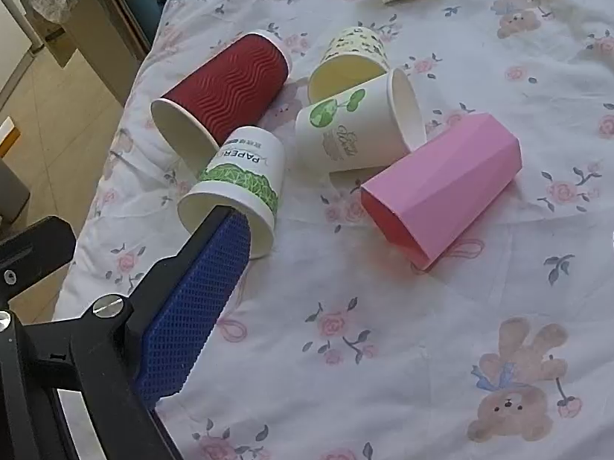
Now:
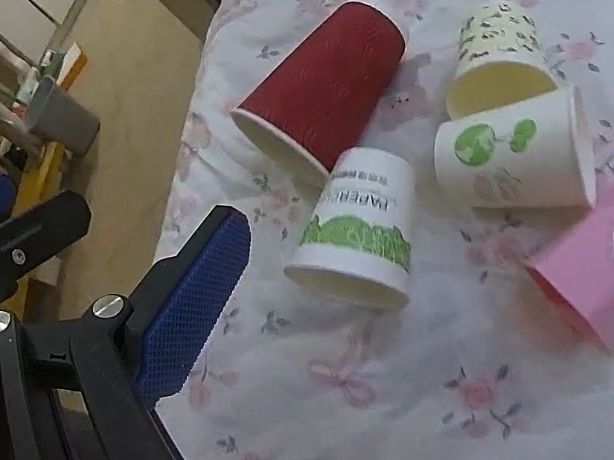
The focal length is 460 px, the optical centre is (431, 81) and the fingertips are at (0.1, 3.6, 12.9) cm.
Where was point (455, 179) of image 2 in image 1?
[311, 145]
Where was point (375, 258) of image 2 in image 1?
[244, 191]
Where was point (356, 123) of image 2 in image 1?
[245, 120]
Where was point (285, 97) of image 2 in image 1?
[193, 95]
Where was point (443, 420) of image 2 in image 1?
[303, 349]
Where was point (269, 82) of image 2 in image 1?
[182, 85]
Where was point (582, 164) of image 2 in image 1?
[399, 117]
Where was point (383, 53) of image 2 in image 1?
[271, 73]
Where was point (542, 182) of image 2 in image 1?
[372, 135]
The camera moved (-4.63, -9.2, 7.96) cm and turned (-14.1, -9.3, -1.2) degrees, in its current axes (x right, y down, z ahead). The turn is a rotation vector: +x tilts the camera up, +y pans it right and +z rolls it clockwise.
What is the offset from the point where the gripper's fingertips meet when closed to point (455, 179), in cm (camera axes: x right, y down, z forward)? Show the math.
Match in image 1: (311, 145)
Lens distortion: small
Corrected for the turn = (311, 145) rotated by (14.1, 9.3, 1.2) degrees = (389, 29)
Parallax in y = 29 - 179 = -150 px
Pixels from centre = 29 - 81 = -52 px
Depth = (focal length * move down - pixels from centre * move ahead) / parallax = (460 * (-9.2) - (-52) * 7.96) / (-150) = (-4232 - (-413.92)) / (-150) = -3818.08 / (-150) = 25.5 cm
Right of the camera = (x - centre x) * depth / focal length = (455 - 431) * 25.5 / 460 = 1.3 cm
Down from the camera = (y - centre y) * depth / focal length = (179 - 81) * 25.5 / 460 = 5.4 cm
Offset = (right, down, depth) - fingertips = (1.3, 5.4, 25.5) - (0.1, 3.6, 12.9) = (1.2, 1.8, 12.6) cm
Between the fingers? no
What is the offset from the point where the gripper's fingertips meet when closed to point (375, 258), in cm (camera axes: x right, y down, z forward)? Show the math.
Match in image 1: (244, 191)
Lens distortion: large, but it mostly cancels out here
Corrected for the turn = (244, 191) rotated by (14.1, 9.3, 1.2) degrees = (329, 70)
Parallax in y = 70 - 258 = -188 px
Pixels from centre = 70 - 81 = -11 px
Depth = (focal length * move down - pixels from centre * move ahead) / parallax = (460 * (-9.2) - (-11) * 7.96) / (-188) = (-4232 - (-87.56)) / (-188) = -4144.44 / (-188) = 22.0 cm
Right of the camera ≈ -2.9 cm
Down from the camera ≈ 9.0 cm
Offset = (right, down, depth) - fingertips = (-2.9, 9.0, 22.0) - (0.1, 3.6, 12.9) = (-3.0, 5.4, 9.1) cm
Between the fingers? no
